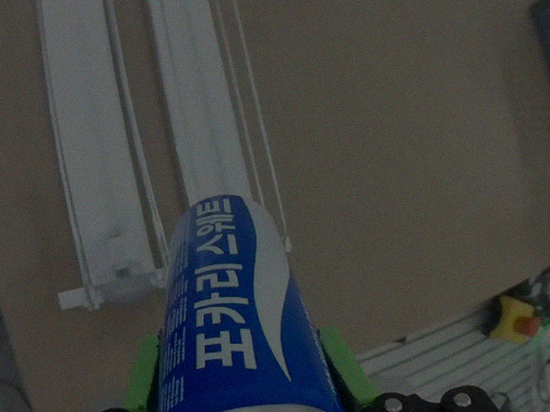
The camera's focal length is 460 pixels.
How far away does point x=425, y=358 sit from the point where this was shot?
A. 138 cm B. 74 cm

B

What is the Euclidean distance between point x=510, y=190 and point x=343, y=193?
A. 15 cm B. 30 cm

B

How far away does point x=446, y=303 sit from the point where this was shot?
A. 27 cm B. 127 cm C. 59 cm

C

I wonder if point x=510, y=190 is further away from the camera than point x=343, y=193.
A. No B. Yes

B

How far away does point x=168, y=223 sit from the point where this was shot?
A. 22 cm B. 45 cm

B

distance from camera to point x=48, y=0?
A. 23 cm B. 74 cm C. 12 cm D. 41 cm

D

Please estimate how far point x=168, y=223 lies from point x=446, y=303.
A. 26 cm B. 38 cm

B

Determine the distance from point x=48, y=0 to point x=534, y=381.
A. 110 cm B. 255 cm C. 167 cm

A

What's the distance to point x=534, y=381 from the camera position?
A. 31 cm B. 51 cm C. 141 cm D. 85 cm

D

